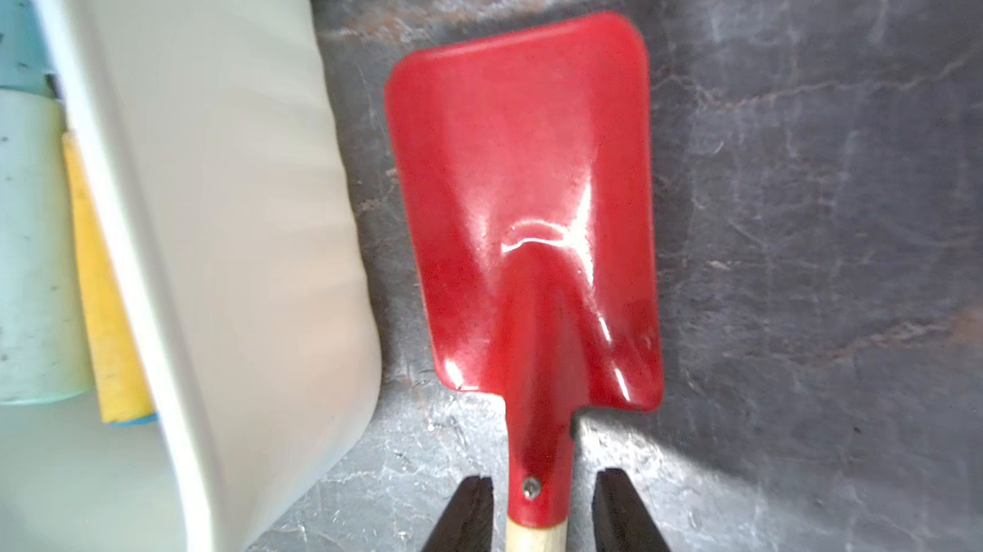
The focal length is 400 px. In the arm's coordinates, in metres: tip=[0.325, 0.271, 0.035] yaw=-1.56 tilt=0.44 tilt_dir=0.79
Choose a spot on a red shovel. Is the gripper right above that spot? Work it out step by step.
Red shovel: at (518, 116)
Spot straight below the gripper: (557, 485)
Gap right in the image ≈ -0.011 m
Gap up in the image ≈ 0.086 m
Image right, in the arm's axes = (cos(yaw), sin(yaw)) = (cos(-1.56), sin(-1.56)) = (0.011, -1.000)
Image up, in the arm's axes = (-sin(yaw), cos(yaw)) = (1.000, 0.011)
Move = gap right × image right + gap up × image up = -0.011 × (0.011, -1.000) + 0.086 × (1.000, 0.011) = (0.086, 0.012) m
Target = tip + move = (0.325, 0.271) + (0.086, 0.012) = (0.411, 0.283) m
Length of the move = √(0.086² + 0.012²) = 0.087 m
Lined up (within 0.02 m)? 0.087 ≥ 0.02, so no
